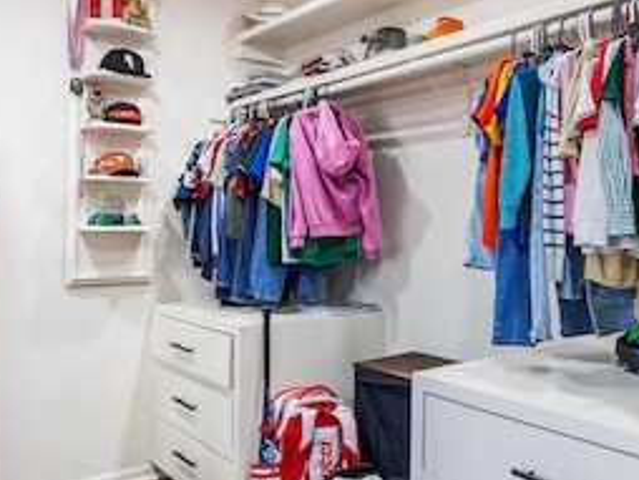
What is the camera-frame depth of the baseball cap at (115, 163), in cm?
246.1
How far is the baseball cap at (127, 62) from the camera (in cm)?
248.0
